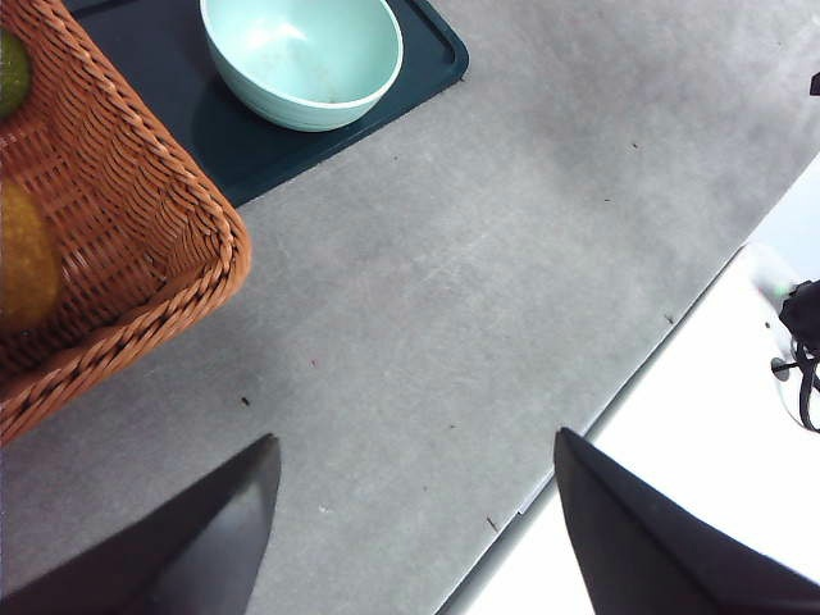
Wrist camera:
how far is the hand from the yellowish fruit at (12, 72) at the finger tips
Approximately 294 millimeters
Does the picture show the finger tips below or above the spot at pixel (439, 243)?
Below
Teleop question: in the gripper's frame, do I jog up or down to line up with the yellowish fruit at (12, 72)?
Up
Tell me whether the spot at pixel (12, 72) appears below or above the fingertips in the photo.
Above
